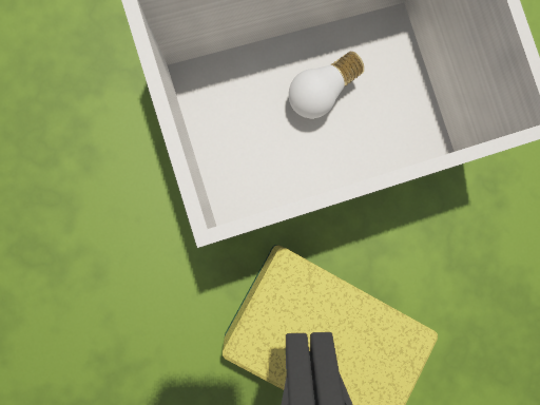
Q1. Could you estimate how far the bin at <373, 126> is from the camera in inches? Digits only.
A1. 8.1

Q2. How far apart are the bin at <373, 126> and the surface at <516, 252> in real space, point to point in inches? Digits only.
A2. 4.3

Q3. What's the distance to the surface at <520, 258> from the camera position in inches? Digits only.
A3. 8.3

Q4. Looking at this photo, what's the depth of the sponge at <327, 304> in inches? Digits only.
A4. 6.6

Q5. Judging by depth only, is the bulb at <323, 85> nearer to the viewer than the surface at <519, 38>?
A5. nope

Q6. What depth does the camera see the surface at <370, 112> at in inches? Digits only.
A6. 8.1

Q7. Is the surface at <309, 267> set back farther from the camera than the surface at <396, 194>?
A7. nope

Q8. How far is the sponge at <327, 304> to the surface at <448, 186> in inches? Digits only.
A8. 4.1

